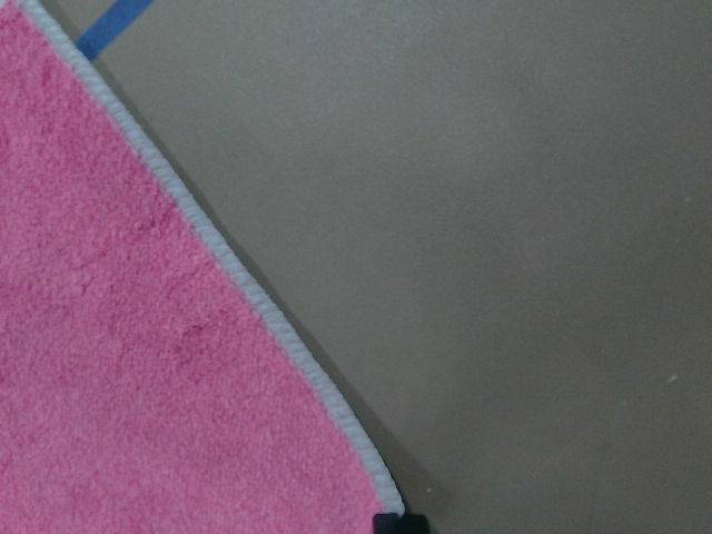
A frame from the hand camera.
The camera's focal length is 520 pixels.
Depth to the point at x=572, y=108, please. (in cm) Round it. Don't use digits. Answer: Fifteen centimetres
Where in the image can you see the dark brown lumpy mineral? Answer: Not in this picture
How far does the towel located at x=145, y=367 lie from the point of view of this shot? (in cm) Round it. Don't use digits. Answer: Eighteen centimetres
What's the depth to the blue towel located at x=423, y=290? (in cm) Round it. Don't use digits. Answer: Not in view
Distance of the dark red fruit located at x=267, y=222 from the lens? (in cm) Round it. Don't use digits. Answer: Not in view
